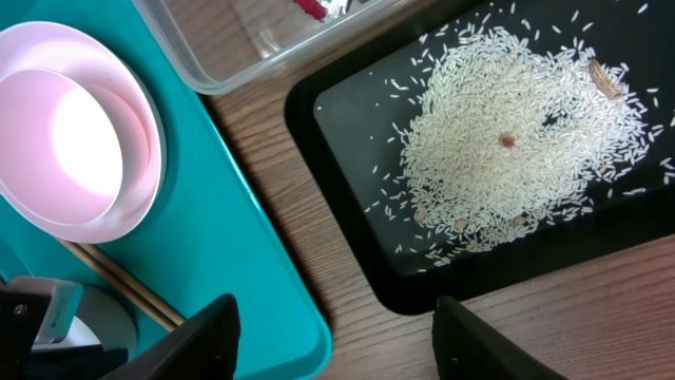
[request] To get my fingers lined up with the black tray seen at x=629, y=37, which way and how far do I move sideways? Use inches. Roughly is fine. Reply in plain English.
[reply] The left-right offset of the black tray seen at x=629, y=37 with respect to the end effector is 7 in to the right.
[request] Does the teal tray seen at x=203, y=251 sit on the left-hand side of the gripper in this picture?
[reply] Yes
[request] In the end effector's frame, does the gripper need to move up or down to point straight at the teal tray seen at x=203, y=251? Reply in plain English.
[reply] For pointing at the teal tray seen at x=203, y=251, the required vertical shift in the tool frame is down.
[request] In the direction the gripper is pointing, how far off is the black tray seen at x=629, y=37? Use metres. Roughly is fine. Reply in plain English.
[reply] Looking down the gripper's axis, the fingertips are behind the black tray seen at x=629, y=37 by 0.17 m.
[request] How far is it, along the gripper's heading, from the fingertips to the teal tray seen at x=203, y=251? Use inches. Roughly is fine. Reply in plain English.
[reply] To be level with the teal tray seen at x=203, y=251, the gripper must still advance 8 in.
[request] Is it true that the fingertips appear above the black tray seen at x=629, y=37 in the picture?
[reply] No.
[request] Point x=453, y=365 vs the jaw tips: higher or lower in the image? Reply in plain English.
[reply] Point x=453, y=365 is lower in the image.
